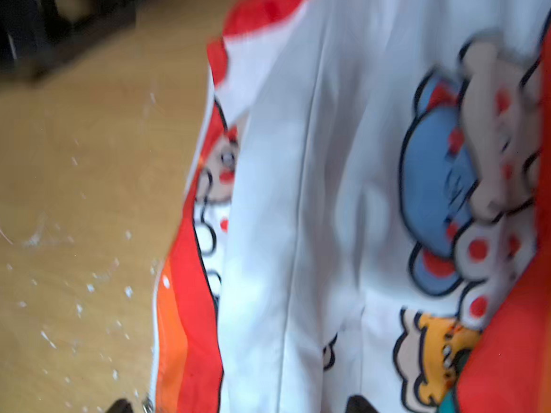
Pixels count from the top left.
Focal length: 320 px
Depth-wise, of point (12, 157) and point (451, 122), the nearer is point (451, 122).
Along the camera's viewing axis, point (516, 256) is 195 mm out.
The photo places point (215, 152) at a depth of 246 mm.
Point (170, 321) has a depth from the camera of 261 mm.
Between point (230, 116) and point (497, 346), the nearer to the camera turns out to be point (497, 346).
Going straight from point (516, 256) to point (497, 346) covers 51 mm.
